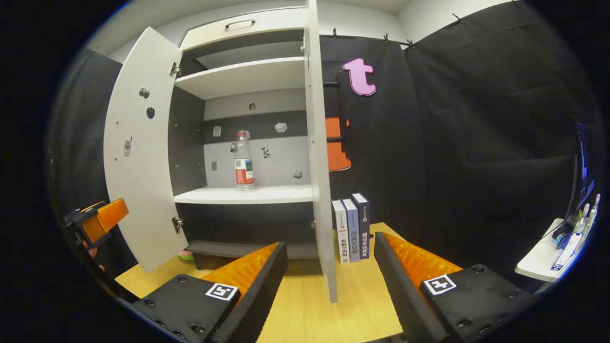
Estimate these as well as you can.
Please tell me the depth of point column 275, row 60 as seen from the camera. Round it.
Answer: 48 cm
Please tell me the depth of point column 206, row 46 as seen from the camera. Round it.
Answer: 48 cm
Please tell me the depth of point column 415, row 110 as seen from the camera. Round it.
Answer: 96 cm
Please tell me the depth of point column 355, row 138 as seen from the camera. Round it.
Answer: 99 cm
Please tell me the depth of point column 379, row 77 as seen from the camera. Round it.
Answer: 95 cm
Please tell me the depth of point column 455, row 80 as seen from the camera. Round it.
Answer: 66 cm
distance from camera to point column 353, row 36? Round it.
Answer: 92 cm
